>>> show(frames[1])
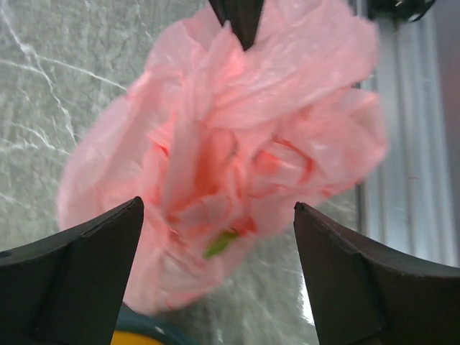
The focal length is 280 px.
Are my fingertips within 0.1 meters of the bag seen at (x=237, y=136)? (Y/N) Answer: Y.
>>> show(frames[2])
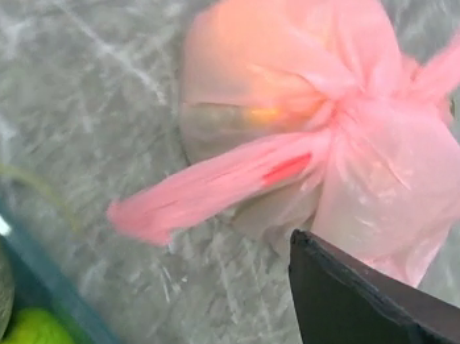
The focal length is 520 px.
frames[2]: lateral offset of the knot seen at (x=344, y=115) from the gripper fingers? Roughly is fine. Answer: 0.13 meters to the right, roughly.
